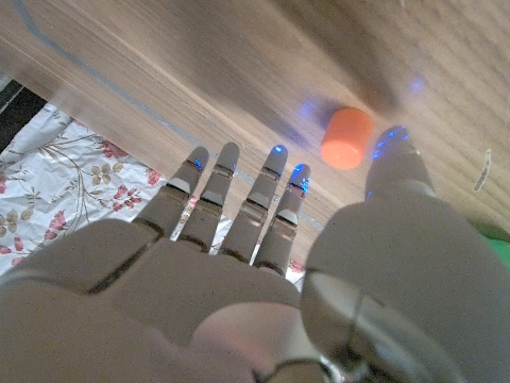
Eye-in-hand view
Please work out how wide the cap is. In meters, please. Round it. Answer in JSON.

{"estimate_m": 0.03}

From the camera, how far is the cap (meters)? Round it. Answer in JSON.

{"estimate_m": 0.14}

